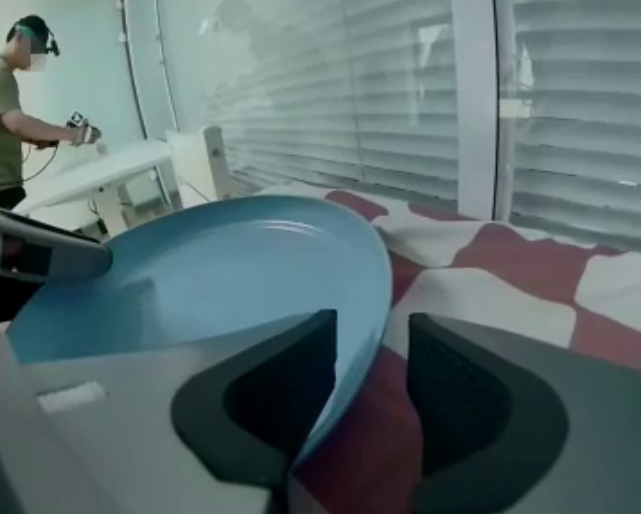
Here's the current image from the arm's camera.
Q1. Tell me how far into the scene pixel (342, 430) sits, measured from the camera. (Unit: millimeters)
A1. The depth is 110 millimeters.

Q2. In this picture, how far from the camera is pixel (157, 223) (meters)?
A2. Pixel (157, 223) sits about 0.225 meters away.

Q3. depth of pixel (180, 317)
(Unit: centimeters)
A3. Somewhere near 18.5 centimeters.

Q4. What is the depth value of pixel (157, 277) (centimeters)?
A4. Pixel (157, 277) sits about 20.8 centimeters away.

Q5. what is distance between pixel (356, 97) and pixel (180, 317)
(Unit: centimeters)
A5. Looks like 25.8 centimeters.

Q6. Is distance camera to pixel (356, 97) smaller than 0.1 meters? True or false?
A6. false

